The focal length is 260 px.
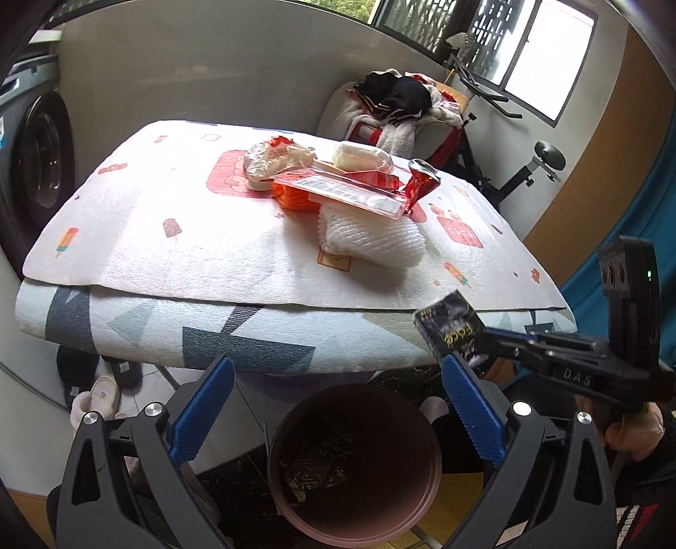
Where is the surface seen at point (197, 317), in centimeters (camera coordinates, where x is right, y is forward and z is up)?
(-12.4, 20.8, -3.3)

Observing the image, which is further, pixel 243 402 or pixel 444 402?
pixel 444 402

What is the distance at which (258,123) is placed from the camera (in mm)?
1087

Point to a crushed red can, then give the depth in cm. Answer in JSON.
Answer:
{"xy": [421, 184], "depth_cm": 33.4}

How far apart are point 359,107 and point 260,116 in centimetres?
49.2

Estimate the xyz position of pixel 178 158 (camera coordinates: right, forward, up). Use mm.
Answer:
(-280, 363, 216)

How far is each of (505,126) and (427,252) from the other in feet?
5.294

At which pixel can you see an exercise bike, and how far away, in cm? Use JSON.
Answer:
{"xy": [524, 169], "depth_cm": 104.6}

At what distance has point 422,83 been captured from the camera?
0.973 meters

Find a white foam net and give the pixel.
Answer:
[372,241]

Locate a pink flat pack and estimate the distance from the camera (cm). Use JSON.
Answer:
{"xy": [351, 192], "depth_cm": 30.8}

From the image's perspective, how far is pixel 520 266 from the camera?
1.495ft

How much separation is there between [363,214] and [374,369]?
0.165 metres

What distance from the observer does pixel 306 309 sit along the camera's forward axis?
0.249 meters

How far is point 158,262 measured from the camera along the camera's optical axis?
8.88 inches

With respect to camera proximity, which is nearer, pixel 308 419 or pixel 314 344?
pixel 314 344

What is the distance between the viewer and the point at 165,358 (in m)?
0.182

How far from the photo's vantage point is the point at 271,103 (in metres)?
1.034

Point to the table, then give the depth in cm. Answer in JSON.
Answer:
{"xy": [169, 254], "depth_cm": 23.7}

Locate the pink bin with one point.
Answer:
(355, 528)

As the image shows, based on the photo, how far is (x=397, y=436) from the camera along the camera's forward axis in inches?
15.80

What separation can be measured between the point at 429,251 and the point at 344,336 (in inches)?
8.21

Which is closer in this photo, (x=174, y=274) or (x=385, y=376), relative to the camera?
(x=174, y=274)
